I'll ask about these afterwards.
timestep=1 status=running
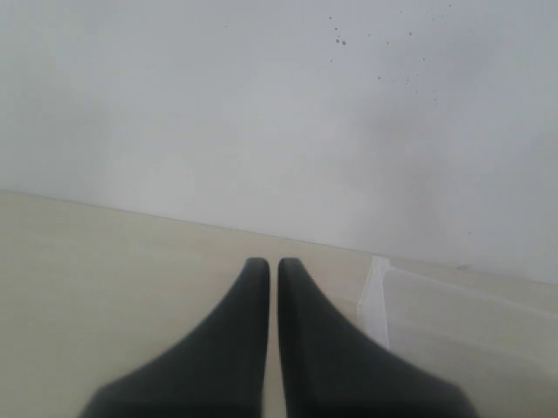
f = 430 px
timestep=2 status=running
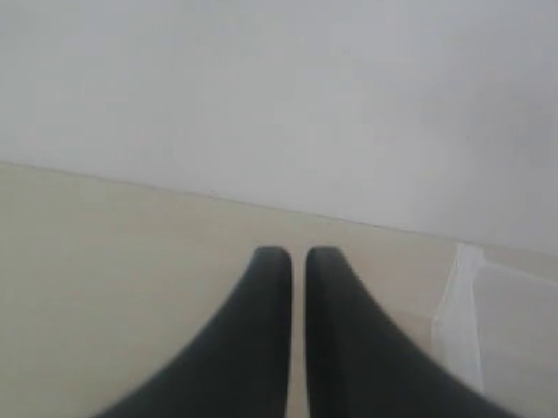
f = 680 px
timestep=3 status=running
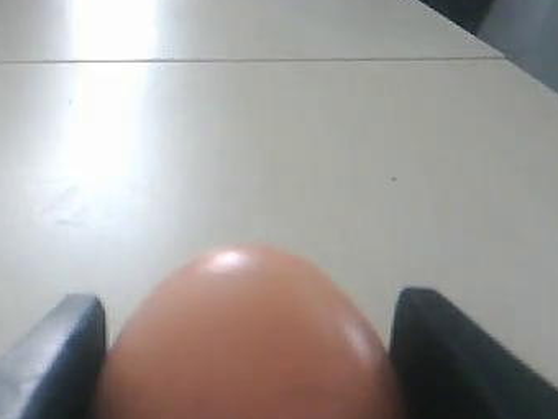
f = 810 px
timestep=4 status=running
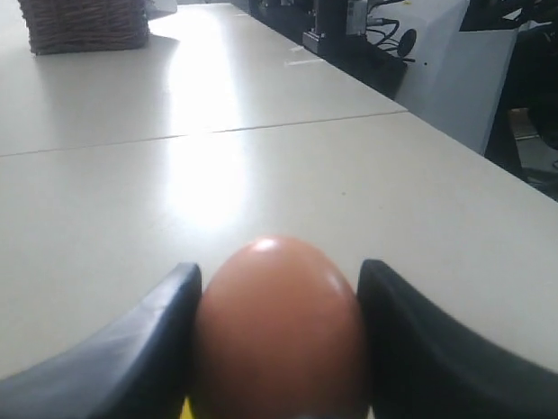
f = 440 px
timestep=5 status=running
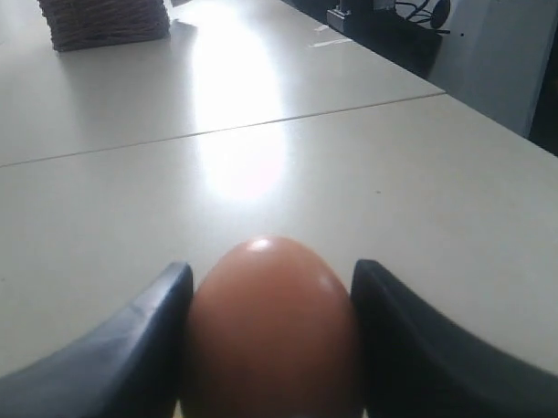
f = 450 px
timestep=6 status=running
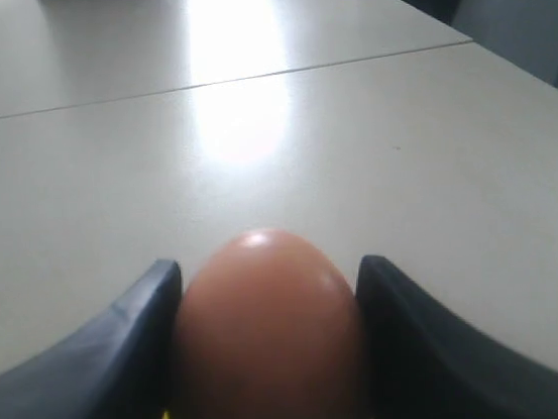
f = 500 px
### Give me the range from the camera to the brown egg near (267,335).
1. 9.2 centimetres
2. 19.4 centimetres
1. 9.2 centimetres

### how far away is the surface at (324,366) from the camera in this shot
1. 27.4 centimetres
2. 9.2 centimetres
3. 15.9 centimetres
2. 9.2 centimetres

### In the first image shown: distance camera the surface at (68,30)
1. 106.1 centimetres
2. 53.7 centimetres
2. 53.7 centimetres

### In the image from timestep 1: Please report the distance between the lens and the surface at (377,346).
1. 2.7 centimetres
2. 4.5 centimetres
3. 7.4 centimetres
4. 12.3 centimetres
3. 7.4 centimetres

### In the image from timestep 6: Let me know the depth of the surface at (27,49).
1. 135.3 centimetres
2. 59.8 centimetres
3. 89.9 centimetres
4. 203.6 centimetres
2. 59.8 centimetres

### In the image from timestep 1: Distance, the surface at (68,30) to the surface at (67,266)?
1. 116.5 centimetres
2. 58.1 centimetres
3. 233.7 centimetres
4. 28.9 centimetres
4. 28.9 centimetres

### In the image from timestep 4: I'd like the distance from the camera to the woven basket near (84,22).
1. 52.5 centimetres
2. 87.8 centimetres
2. 87.8 centimetres

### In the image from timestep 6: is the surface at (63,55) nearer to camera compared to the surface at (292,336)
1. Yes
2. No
2. No

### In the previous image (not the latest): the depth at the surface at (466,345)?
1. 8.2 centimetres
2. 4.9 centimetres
1. 8.2 centimetres

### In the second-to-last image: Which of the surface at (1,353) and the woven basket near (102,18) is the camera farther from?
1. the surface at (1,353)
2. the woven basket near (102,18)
2. the woven basket near (102,18)

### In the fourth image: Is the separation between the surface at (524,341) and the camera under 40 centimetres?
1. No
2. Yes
2. Yes

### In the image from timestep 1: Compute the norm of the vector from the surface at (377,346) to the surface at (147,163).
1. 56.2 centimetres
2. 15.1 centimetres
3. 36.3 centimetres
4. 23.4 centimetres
1. 56.2 centimetres

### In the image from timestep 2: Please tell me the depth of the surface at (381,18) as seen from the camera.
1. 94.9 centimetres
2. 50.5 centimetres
2. 50.5 centimetres

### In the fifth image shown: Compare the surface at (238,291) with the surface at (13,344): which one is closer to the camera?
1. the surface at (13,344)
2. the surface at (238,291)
2. the surface at (238,291)

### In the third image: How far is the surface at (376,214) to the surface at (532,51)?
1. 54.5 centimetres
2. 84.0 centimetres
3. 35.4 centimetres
2. 84.0 centimetres

